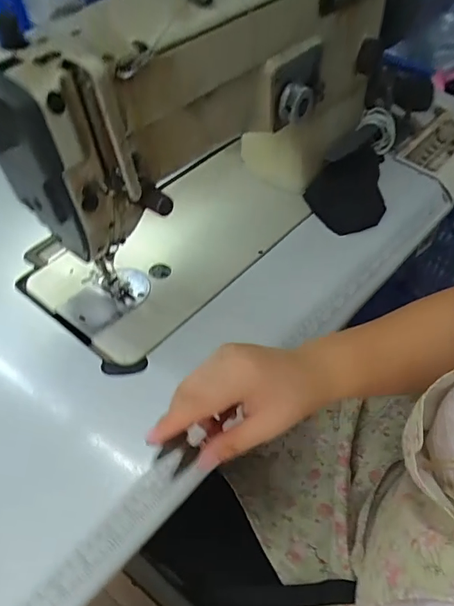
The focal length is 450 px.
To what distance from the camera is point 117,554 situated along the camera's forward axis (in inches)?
14.47

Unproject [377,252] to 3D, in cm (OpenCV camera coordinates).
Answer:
(18.4, -5.7, 55.2)

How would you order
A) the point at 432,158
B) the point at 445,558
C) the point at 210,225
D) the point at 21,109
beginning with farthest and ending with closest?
the point at 432,158
the point at 210,225
the point at 21,109
the point at 445,558

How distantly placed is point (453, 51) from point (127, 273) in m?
1.496

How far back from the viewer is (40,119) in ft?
1.123

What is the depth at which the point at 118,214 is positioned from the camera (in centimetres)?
44.4

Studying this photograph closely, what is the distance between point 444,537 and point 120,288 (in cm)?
40.3

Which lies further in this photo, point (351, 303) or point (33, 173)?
point (351, 303)

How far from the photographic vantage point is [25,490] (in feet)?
2.168

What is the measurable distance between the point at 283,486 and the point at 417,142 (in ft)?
1.745

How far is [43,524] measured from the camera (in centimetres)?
65.0

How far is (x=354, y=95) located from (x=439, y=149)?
181mm

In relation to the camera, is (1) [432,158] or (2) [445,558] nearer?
(2) [445,558]

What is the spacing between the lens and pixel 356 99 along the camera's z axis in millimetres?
613

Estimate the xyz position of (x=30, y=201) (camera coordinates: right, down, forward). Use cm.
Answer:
(-16.1, -7.8, 42.5)

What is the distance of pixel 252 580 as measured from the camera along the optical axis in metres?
0.462

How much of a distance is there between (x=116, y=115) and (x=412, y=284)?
0.744 m

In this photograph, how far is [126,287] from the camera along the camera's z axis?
52.3cm

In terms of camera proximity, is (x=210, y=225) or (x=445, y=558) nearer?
(x=445, y=558)

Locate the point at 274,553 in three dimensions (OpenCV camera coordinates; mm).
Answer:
(53, 287, 472)

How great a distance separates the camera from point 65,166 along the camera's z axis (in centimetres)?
37.1

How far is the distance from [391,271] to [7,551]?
64.4 centimetres

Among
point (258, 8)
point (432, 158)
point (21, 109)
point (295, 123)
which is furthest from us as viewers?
point (432, 158)
